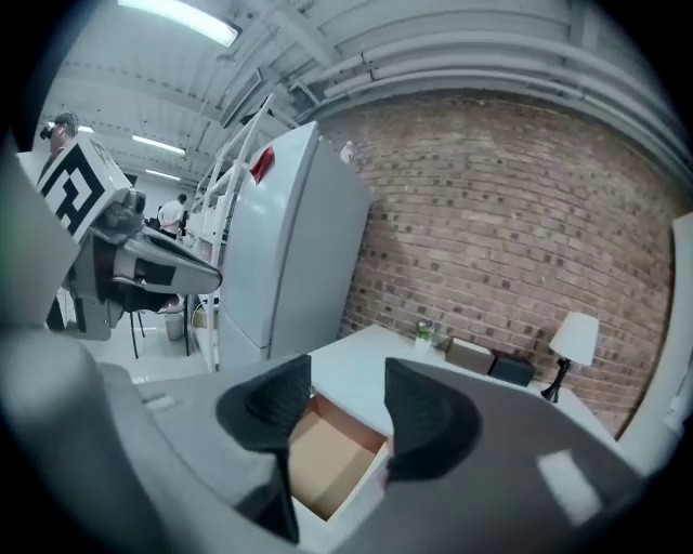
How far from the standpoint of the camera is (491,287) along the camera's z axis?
64.3 centimetres

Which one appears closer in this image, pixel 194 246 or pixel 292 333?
pixel 292 333

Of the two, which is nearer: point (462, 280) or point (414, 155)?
point (462, 280)

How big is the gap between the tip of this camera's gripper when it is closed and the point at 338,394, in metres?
0.361

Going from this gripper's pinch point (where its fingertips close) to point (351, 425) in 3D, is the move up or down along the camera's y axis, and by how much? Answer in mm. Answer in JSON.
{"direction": "down", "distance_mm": 388}

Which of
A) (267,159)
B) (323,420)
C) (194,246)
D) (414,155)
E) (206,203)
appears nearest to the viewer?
(323,420)

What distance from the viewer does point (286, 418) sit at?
0.070m

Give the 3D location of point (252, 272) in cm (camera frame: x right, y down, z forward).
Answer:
(-35.4, -1.5, 57.5)

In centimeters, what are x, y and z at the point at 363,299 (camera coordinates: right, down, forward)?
(10.8, 14.5, 101.6)

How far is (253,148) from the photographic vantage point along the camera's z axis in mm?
1115

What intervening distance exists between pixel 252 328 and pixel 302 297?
0.769ft

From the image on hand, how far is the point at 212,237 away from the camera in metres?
0.822

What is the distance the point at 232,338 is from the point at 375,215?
106.2 cm

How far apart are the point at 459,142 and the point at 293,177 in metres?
1.022

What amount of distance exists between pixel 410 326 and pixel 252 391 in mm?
918

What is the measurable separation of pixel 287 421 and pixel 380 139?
1.484 meters

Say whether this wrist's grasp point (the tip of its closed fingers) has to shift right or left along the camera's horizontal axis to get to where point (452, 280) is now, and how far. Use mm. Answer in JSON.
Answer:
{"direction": "right", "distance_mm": 546}

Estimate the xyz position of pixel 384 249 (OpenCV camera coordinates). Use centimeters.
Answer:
(23.2, -16.0, 95.6)

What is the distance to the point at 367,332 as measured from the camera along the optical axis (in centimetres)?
81.4

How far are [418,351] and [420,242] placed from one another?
560 millimetres

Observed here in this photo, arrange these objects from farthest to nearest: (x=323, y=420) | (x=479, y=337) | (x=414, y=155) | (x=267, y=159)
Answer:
1. (x=414, y=155)
2. (x=479, y=337)
3. (x=267, y=159)
4. (x=323, y=420)

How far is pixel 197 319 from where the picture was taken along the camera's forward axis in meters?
1.165

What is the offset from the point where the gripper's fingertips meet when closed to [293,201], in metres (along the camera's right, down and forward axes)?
(-0.168, -0.303, 0.403)

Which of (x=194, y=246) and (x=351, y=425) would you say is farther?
(x=194, y=246)

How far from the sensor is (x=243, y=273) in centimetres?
62.2

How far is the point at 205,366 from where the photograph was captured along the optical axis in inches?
39.95

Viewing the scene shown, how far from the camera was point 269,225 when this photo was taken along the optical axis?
0.537 m
